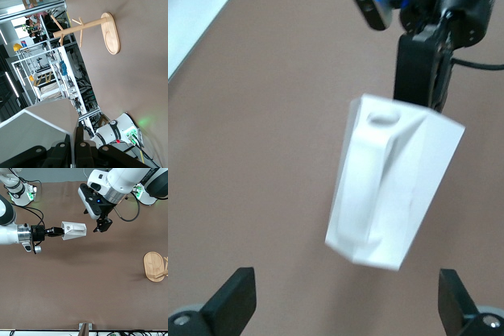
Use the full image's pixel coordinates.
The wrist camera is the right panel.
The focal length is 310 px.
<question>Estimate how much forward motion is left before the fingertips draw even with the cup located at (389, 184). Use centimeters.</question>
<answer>7.3 cm more.</answer>
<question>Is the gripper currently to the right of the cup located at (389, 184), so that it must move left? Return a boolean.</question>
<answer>false</answer>
